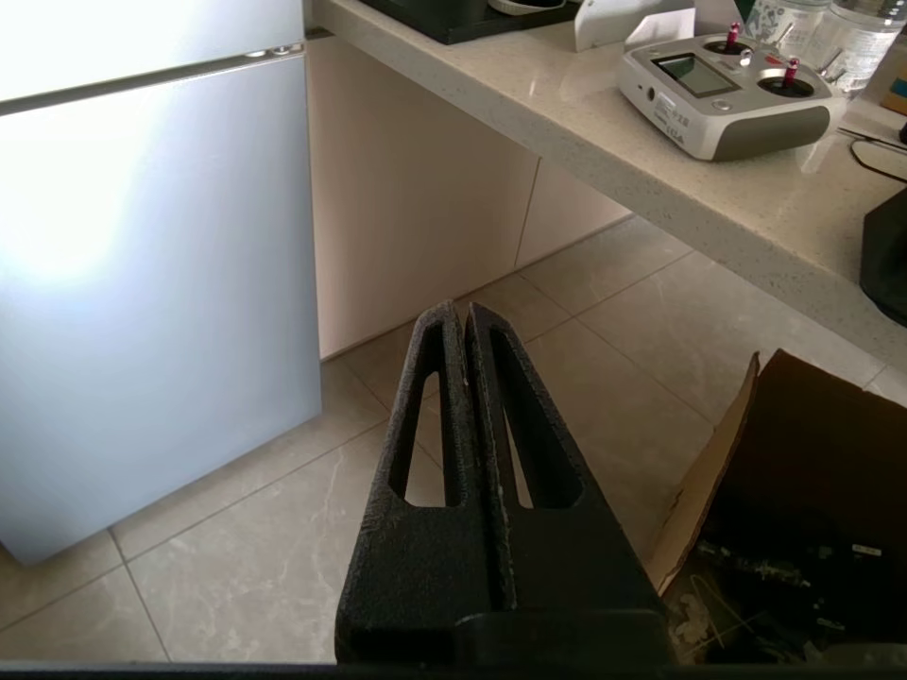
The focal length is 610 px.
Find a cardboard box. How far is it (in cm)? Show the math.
Location: (826, 464)
Edges: (828, 639), (839, 380)
Apparent span = √((839 - 828)² + (639 - 380)²) = 259 px
Actual span ≈ 40.3 cm
Distance from the camera = focal length · actual span / apparent span = 610 · 40.3 / 259 = 94.9 cm
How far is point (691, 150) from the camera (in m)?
0.521
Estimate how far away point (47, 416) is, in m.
0.875
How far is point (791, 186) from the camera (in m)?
0.505
